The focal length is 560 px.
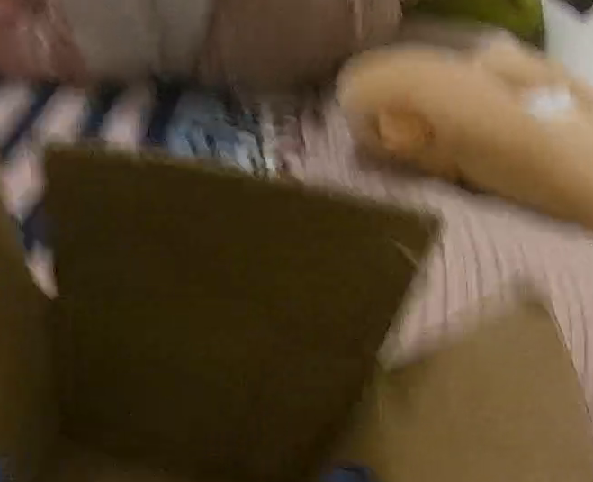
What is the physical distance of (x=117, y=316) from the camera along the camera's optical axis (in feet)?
0.689

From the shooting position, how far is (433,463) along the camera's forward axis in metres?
0.178

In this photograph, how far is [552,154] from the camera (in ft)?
1.423

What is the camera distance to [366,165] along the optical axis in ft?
1.592

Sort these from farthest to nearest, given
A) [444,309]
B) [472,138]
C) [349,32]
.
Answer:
[349,32]
[472,138]
[444,309]

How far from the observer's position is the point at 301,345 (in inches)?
8.45

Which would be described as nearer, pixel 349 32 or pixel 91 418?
pixel 91 418

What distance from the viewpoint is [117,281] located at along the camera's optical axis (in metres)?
0.199

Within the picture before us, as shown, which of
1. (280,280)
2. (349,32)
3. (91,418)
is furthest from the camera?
(349,32)

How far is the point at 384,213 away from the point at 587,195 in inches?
13.51

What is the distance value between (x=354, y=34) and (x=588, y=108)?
268 mm

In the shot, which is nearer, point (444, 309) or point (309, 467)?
point (309, 467)

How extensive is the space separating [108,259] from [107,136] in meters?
0.378

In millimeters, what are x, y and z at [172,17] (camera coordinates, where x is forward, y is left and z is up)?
(532, 115, 234)

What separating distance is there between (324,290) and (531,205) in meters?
0.303

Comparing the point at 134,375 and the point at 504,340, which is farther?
the point at 134,375

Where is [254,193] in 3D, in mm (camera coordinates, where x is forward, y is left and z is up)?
(176, 13, 15)

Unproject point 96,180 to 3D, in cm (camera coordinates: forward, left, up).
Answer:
(17.3, 6.4, 2.1)

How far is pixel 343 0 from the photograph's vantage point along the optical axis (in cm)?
54.7

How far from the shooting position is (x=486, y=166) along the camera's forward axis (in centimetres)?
42.5

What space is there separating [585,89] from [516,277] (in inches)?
14.27

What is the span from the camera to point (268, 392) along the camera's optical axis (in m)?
0.232

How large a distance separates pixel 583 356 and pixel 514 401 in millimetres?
191
